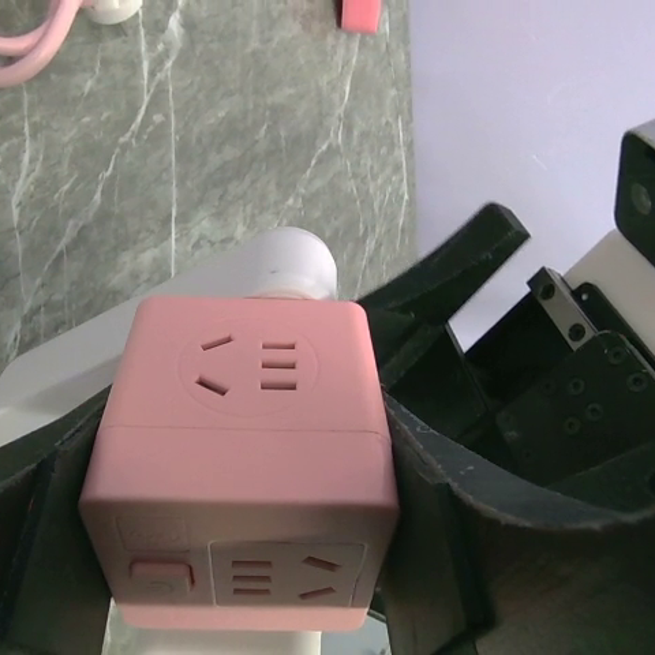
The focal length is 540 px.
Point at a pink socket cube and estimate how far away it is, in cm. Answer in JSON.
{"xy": [239, 504], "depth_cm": 9.3}
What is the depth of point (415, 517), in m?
0.090
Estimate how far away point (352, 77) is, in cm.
49.9
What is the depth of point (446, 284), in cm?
19.5
